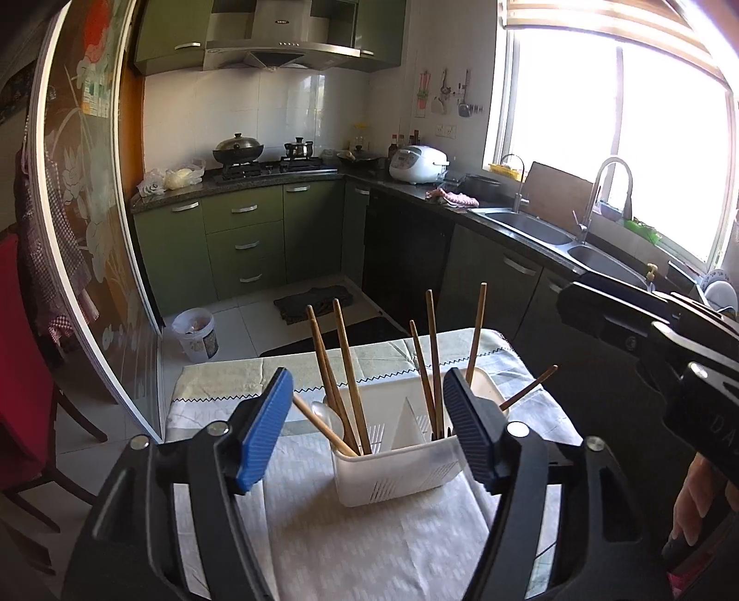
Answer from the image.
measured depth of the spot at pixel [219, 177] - 143 cm
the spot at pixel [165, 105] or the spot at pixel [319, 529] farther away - The spot at pixel [165, 105]
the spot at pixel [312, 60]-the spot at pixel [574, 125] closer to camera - The spot at pixel [574, 125]
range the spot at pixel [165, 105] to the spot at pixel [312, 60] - 102 cm
